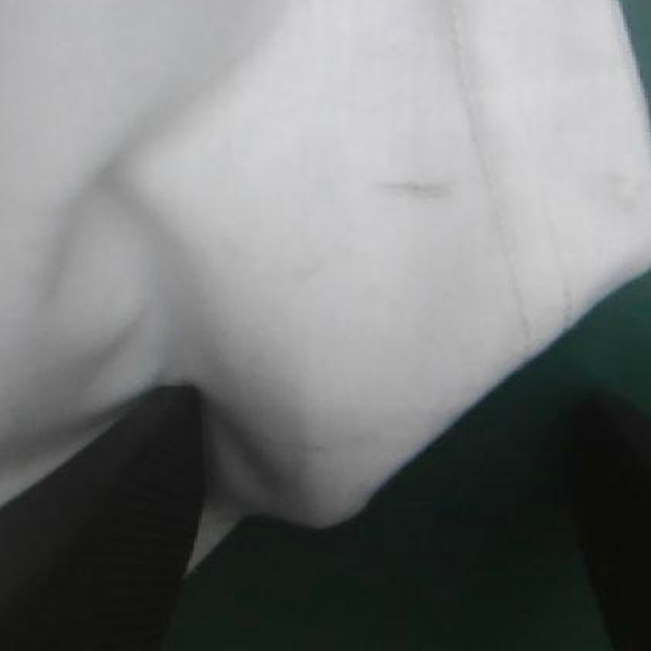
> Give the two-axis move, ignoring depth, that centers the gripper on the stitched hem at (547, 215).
0.02 m right, 0.04 m up
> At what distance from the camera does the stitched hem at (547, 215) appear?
0.11 m
